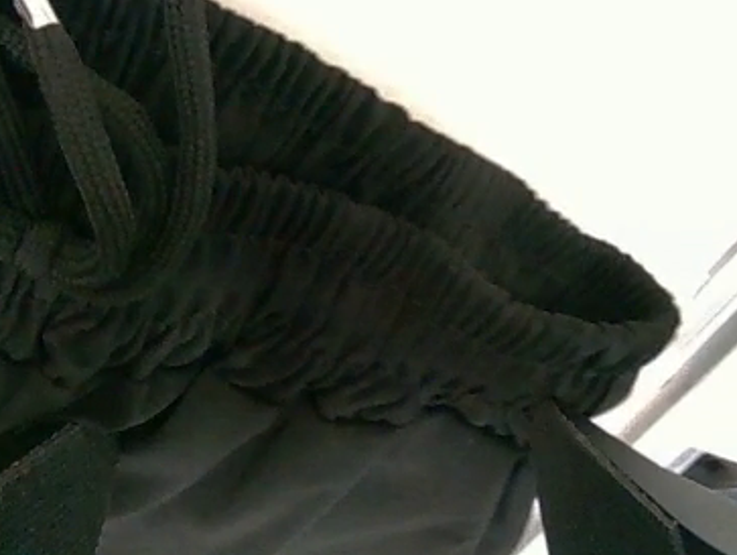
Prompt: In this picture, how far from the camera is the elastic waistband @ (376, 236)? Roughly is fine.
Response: Around 13 centimetres.

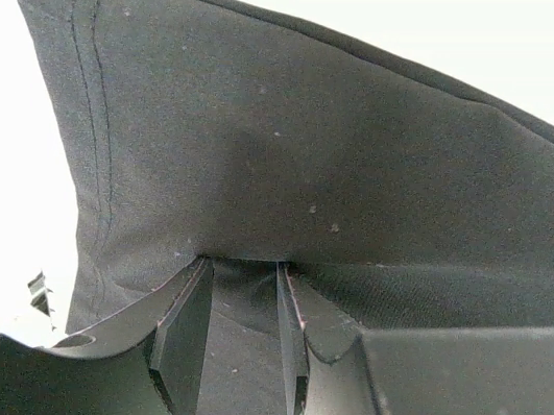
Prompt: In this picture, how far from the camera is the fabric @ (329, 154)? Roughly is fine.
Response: Around 14 centimetres.

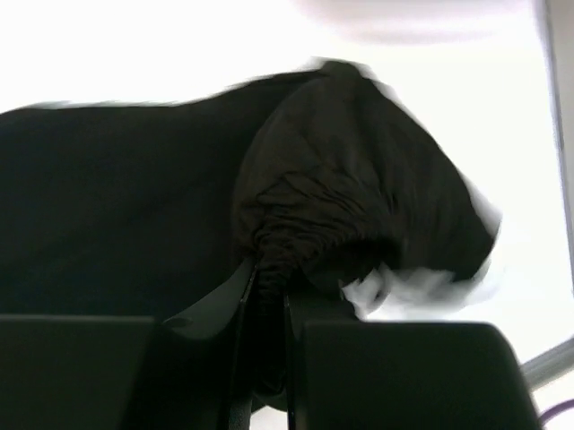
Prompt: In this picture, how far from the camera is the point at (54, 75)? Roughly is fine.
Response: Around 23 centimetres.

